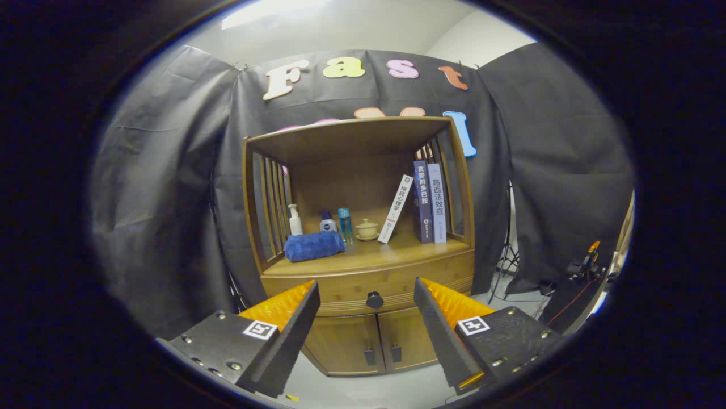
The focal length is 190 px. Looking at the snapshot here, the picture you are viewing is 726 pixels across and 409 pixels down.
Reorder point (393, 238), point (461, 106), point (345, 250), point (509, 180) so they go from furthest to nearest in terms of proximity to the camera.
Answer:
1. point (509, 180)
2. point (461, 106)
3. point (393, 238)
4. point (345, 250)

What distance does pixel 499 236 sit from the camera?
94.4cm

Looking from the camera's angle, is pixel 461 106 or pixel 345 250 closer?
pixel 345 250

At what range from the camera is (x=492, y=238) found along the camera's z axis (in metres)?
0.93

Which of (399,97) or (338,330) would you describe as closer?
(338,330)

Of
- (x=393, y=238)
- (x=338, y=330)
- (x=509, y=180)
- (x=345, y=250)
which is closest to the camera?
(x=338, y=330)

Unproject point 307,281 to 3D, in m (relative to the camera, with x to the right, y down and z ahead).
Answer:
(-0.137, 0.184, 0.387)

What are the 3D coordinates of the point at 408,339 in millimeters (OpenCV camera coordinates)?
(124, 432, 412)

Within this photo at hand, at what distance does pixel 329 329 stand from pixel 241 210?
653mm

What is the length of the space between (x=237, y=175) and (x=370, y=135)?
2.039 ft

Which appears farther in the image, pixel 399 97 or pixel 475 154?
pixel 475 154

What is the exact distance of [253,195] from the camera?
41.1 cm

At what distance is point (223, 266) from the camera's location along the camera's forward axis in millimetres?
616

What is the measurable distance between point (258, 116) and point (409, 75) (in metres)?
0.84

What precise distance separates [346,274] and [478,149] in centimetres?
96.9

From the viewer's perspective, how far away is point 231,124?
64.2cm

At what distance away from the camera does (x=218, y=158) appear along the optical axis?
628mm

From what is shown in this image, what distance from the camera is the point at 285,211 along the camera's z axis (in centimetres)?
62.5

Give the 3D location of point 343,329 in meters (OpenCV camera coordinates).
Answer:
(-0.058, 0.355, 0.394)

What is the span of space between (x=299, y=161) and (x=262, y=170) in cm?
20.6

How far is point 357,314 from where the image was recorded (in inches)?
15.55

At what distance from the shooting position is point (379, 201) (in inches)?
29.57

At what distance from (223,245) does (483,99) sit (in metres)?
1.78
